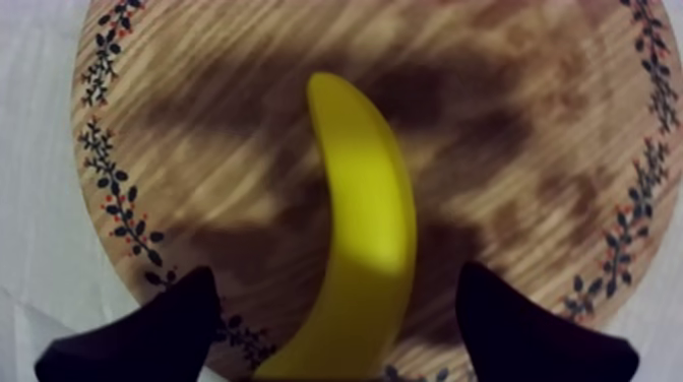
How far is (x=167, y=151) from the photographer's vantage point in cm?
15.9

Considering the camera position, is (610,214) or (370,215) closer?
(370,215)

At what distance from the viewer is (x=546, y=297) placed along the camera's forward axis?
0.509ft

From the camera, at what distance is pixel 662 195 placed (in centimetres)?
14.7

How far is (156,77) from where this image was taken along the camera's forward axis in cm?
15.7

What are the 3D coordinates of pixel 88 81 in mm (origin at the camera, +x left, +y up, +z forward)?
(128, 54, 156)

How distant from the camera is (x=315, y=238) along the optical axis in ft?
0.53

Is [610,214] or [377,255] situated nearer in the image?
[377,255]

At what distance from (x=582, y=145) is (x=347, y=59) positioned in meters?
0.11

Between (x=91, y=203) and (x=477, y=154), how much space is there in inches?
6.96

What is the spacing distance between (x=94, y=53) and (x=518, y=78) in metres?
0.20

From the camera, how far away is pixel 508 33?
15.3 cm

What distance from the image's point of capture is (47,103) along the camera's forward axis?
16.5cm

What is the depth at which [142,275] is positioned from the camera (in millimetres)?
160

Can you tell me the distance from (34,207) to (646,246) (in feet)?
1.05

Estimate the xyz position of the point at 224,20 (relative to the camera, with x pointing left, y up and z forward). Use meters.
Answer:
(0.057, 0.076, 0.156)

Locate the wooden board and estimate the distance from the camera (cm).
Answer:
[203, 102], 15.9 cm
